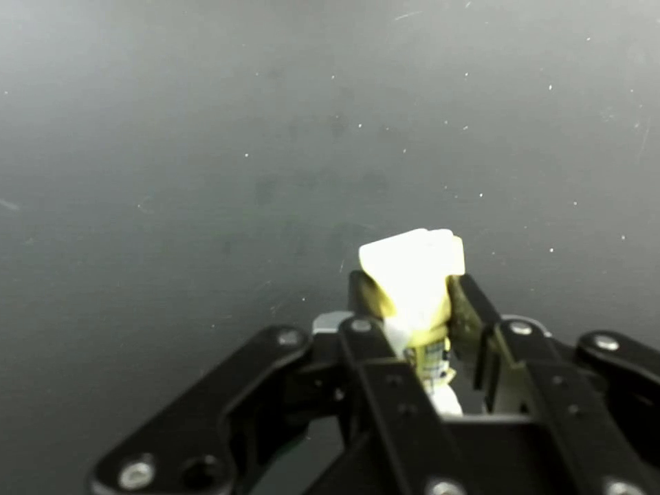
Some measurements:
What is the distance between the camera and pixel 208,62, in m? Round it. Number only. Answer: 0.27
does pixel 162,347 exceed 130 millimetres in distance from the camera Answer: Yes.
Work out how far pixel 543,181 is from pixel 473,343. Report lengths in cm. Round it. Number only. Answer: 19
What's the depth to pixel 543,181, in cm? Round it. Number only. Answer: 30
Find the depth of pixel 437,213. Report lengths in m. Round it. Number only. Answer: 0.30
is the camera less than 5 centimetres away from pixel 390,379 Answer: No.
